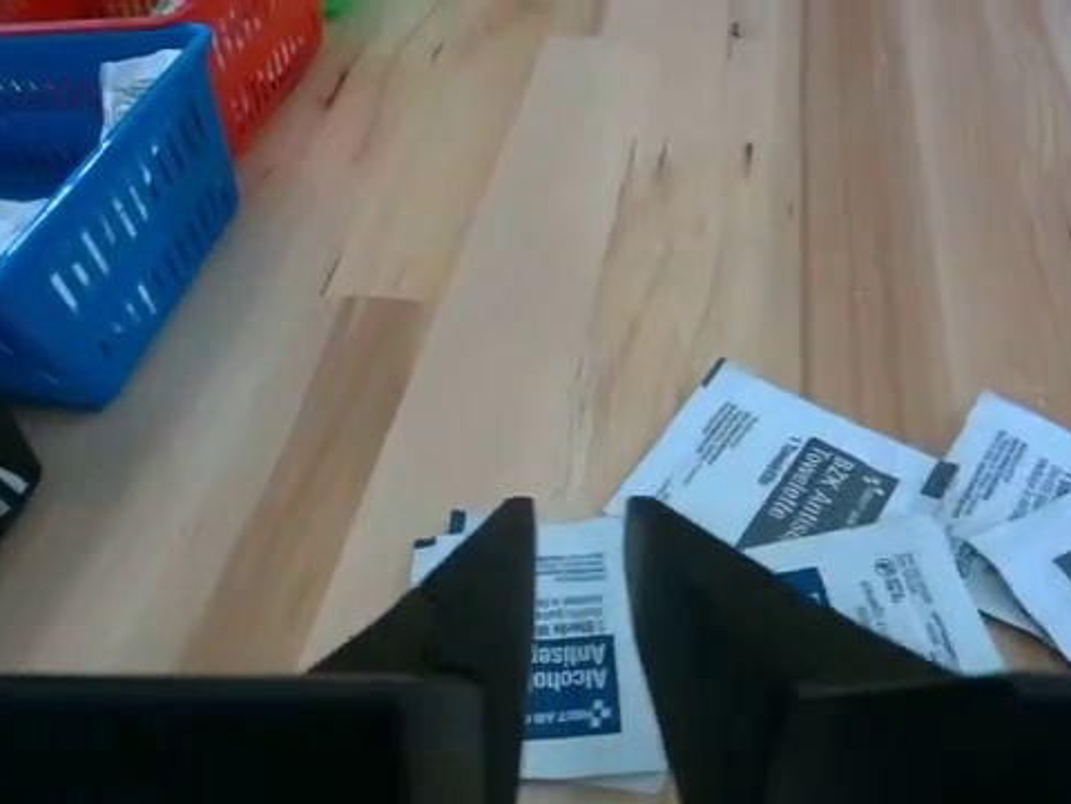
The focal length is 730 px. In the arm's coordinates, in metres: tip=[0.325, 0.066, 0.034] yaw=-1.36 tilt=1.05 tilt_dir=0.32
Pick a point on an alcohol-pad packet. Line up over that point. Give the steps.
Alcohol-pad packet: pixel (567, 657)
Spot straight below the gripper: (613, 643)
Gap right in the image: about -0.009 m
Gap up in the image: about -0.001 m
Image right, in the arm's axes = (cos(yaw), sin(yaw)) = (cos(-1.36), sin(-1.36)) = (0.209, -0.978)
Image up, in the arm's axes = (-sin(yaw), cos(yaw)) = (0.978, 0.209)
Move = gap right * image right + gap up * image up = -0.009 * (0.209, -0.978) + (-0.001) * (0.978, 0.209) = (-0.003, 0.009) m
Target = tip + move = (0.325, 0.066) + (-0.003, 0.009) = (0.322, 0.075) m
Length of the move = sqrt((-0.003)^2 + 0.009^2) = 0.009 m
Lined up already (within 0.02 m)? 0.009 < 0.02, so yes
